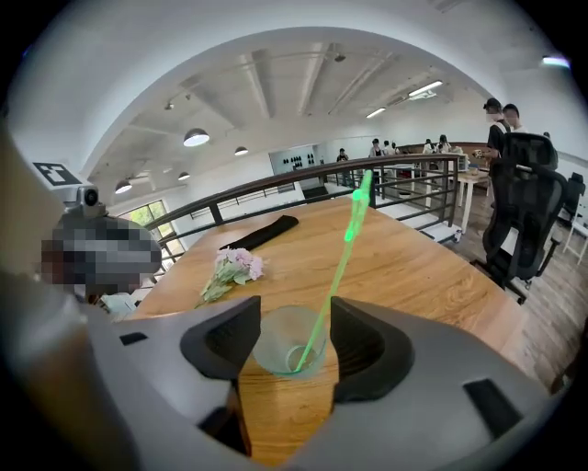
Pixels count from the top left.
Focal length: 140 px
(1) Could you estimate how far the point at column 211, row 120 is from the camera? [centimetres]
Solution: about 341.1 cm
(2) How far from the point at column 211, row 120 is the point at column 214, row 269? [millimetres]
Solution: about 5359 mm
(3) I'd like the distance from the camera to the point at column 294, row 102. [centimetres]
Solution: about 382.4 cm
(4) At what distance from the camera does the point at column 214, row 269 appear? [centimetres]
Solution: about 44.3 cm
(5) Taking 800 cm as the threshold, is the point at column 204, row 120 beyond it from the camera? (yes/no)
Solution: no
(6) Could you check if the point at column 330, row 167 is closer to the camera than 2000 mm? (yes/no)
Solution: yes
